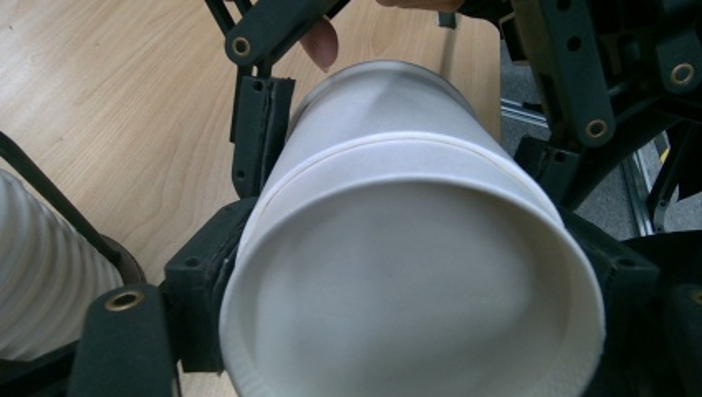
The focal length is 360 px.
The camera's distance to point (535,164) comes out to 4 inches.
The distance separating point (466,267) and point (535,164) is roughly 2 inches.
Looking at point (355,290) and point (664,91), the one further back is point (664,91).
The direct distance between point (398,23) and point (664,91) works out to 14 inches.
